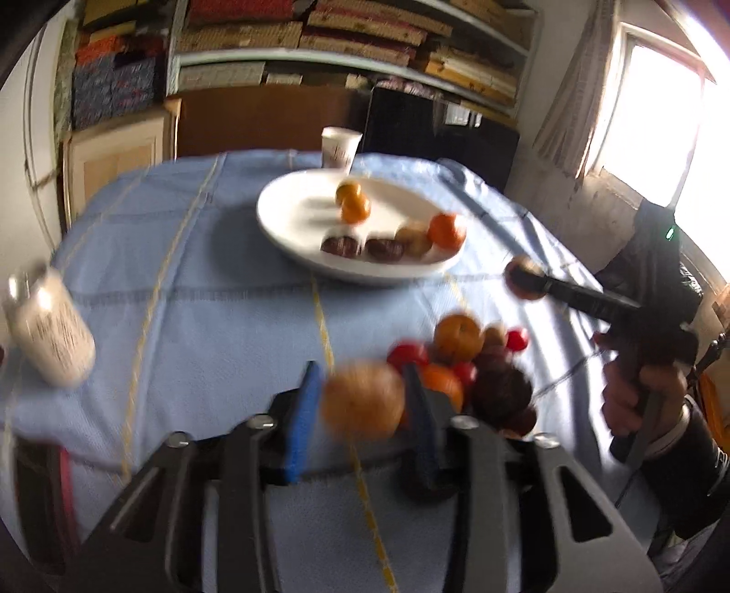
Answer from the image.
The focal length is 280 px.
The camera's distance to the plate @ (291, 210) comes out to 34.5 cm.
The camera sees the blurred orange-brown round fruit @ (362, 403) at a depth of 12.3 cm.
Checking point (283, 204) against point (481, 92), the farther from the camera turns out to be point (481, 92).
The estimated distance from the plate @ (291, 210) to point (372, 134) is 103.7 cm.
